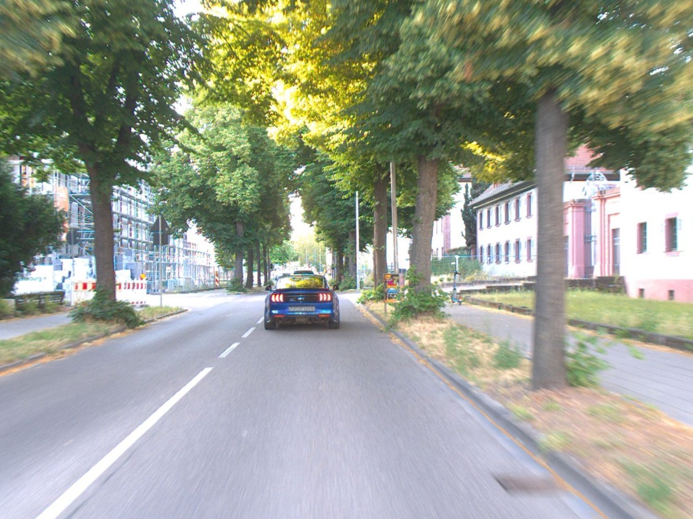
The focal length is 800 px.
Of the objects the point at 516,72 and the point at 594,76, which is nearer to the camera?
the point at 594,76

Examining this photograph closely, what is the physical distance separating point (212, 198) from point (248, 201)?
202 inches

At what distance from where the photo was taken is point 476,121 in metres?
19.3

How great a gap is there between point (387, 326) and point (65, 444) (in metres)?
14.0

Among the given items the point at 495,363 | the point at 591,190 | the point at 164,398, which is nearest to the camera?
the point at 164,398

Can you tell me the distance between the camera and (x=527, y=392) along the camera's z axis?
29.8ft

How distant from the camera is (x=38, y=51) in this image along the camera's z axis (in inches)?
368

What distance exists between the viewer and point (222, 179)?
53.1m

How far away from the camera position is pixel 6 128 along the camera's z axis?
2325 cm

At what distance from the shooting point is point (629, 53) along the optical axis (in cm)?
849

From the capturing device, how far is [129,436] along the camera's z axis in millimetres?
7637

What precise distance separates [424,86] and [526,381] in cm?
965

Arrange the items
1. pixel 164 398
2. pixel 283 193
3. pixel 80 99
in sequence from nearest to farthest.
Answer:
pixel 164 398, pixel 80 99, pixel 283 193

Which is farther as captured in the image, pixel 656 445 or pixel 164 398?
pixel 164 398

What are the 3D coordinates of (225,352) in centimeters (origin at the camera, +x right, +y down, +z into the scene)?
(-235, 172, 1562)

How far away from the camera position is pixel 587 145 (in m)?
20.6

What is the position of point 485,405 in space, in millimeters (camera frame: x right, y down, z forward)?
(1542, 1539, 8901)

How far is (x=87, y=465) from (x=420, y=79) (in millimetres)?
10122

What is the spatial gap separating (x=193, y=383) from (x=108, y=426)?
10.1ft

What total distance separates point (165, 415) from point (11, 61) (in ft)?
13.8

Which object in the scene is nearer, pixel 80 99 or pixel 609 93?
pixel 609 93

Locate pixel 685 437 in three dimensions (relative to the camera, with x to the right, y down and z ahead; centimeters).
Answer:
(287, 144, 684)

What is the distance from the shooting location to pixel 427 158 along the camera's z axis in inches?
764
